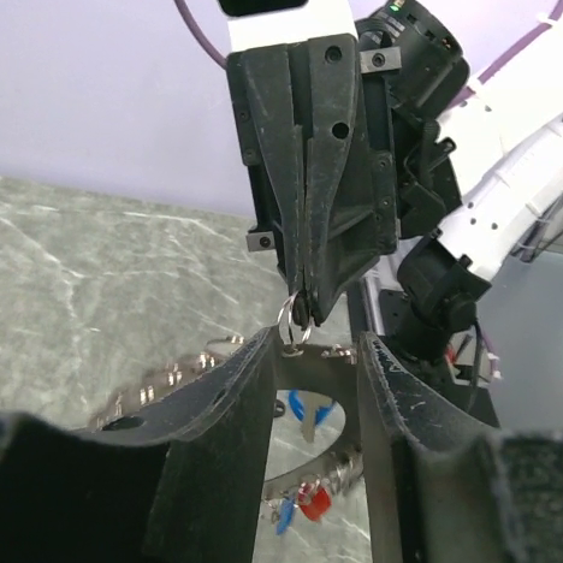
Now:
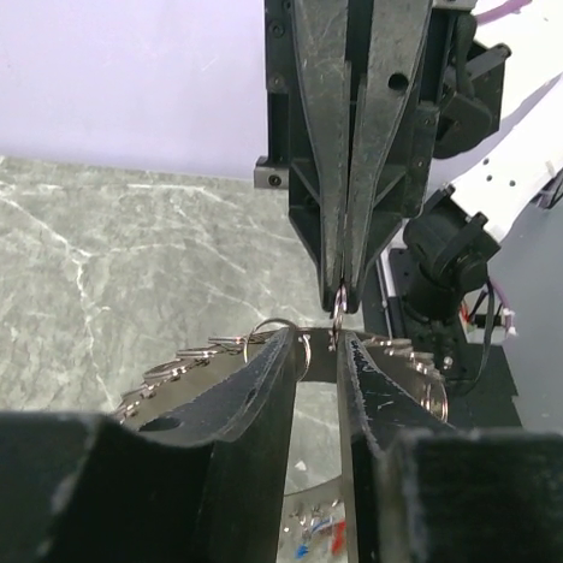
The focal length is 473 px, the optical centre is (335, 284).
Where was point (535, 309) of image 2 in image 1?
[518, 356]
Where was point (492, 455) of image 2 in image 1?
on the gripper
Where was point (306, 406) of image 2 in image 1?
[294, 438]
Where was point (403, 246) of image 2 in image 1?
[394, 287]
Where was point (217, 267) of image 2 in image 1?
[209, 297]
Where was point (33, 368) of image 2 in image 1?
[14, 385]
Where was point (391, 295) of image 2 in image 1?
[380, 334]
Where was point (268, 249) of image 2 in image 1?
[261, 283]
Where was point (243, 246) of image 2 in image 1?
[236, 278]
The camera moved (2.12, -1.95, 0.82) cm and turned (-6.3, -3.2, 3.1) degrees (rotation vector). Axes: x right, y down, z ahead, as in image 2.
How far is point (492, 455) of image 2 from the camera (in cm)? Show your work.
In image 1: it moves with the camera, so can't triangulate
Depth by eye ~ 3.2 cm
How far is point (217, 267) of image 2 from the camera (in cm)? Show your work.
In image 1: (209, 297)
Lens distortion: small
Without the rotation = (209, 297) rotated by (6.3, 3.2, -3.1) degrees = (236, 251)
Parallax in x = 236 - 217 = 19 px
Pixels from centre = 236 - 335 = -99 px
Depth = (focal length * move right - pixels from centre * move ahead) / parallax = (473 * 2.12 - (-99) * 0.82) / 19 = (1002.76 - (-81.18)) / 19 = 1083.94 / 19 = 57.0 cm
